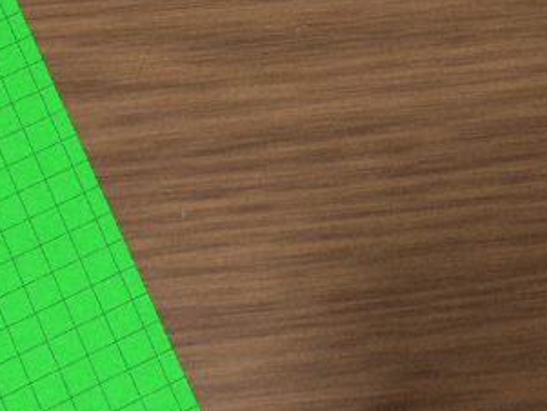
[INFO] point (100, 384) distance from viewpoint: 19.1 cm
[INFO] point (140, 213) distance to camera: 20.0 cm
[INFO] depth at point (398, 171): 19.6 cm
